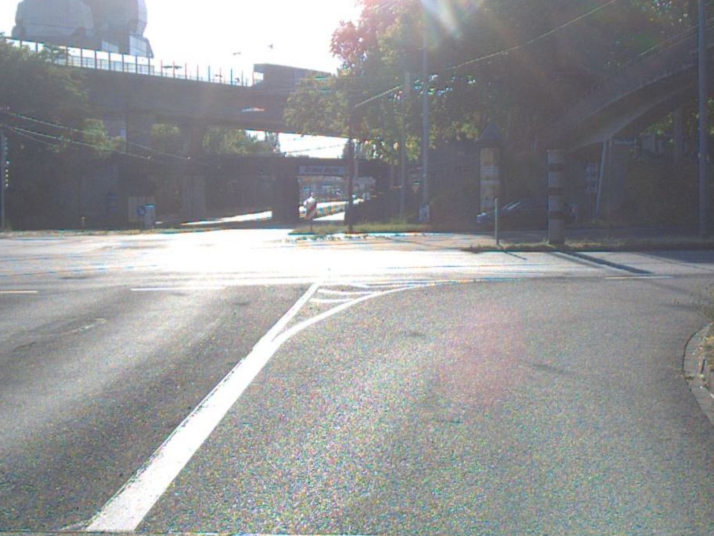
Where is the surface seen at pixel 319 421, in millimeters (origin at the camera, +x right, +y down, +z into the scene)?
(-252, 1003, 8833)

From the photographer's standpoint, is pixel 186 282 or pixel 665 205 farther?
pixel 665 205

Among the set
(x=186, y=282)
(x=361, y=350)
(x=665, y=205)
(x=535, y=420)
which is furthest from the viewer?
(x=665, y=205)

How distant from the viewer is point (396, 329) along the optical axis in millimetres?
14583

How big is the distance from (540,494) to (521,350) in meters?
6.23

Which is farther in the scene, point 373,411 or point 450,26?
point 450,26

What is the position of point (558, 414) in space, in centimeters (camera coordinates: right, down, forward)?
(143, 99, 903)

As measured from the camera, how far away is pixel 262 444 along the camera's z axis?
26.3 ft

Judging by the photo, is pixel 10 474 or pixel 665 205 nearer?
pixel 10 474

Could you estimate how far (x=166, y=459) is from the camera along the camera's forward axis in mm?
7616

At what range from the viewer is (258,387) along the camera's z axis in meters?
10.2

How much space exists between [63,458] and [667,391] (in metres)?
4.97

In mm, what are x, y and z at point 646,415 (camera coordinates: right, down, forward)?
(2058, 1003, 9010)

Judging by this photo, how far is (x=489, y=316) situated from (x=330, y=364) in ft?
16.2

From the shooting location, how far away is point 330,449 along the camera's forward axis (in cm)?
782

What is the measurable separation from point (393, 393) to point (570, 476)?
3.01 metres

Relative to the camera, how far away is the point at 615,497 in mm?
6703

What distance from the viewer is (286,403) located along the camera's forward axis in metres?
9.48

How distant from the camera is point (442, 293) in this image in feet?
64.6

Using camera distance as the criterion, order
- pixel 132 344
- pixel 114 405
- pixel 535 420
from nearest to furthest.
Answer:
pixel 535 420 → pixel 114 405 → pixel 132 344

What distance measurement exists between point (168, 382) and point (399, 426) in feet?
9.04

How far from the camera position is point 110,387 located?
1047 cm

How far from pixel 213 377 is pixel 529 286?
1106cm
